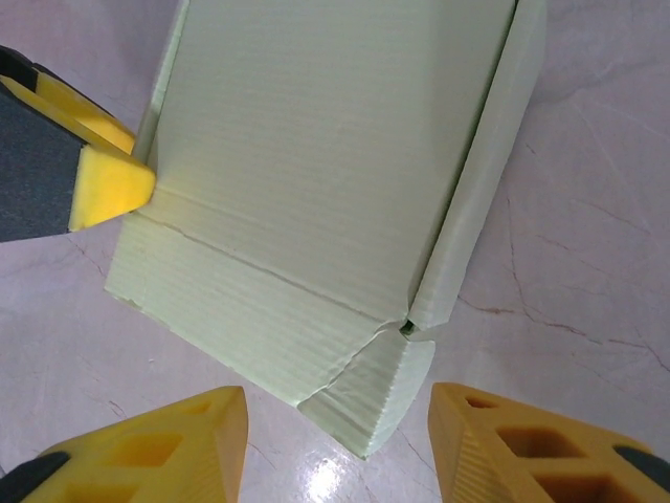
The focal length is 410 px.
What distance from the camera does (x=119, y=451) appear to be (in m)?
0.068

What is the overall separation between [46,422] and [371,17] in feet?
0.947

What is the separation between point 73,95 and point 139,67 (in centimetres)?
8.5

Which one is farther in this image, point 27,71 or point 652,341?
point 27,71

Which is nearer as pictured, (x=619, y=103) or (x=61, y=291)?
(x=619, y=103)

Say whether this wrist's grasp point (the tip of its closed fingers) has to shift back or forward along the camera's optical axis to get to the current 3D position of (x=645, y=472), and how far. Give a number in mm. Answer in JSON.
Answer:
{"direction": "back", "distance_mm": 37}

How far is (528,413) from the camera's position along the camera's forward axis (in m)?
0.073

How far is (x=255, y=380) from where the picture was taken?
147 millimetres

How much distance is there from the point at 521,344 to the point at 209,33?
0.584 feet

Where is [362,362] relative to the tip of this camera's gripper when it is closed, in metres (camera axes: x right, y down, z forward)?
(0.008, -0.002, 0.032)

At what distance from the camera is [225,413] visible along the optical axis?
7.9 cm

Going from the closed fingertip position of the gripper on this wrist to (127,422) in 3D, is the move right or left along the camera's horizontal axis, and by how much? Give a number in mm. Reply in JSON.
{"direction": "left", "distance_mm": 38}

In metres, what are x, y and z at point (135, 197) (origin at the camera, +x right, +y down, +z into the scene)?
(-0.083, -0.024, 0.174)

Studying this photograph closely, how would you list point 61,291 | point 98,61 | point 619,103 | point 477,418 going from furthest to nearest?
point 98,61 → point 61,291 → point 619,103 → point 477,418

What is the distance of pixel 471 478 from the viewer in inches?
2.65

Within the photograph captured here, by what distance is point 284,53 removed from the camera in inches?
6.22

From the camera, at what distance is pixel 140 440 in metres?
0.071

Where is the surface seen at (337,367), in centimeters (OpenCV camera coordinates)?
(0.2, 3.6, 13.1)

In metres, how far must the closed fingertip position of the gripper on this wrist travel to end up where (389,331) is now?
0.035

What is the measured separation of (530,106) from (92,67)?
29.1 cm

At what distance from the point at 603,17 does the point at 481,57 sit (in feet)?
0.230

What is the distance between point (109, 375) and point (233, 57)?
18.6cm

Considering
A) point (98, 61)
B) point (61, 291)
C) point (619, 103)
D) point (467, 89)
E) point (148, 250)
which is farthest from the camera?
point (98, 61)

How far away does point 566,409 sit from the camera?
13.5 cm

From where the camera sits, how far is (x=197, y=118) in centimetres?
17.6

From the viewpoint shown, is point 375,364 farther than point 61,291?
No

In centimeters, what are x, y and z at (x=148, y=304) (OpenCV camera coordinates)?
(-7.9, 2.2, 17.7)
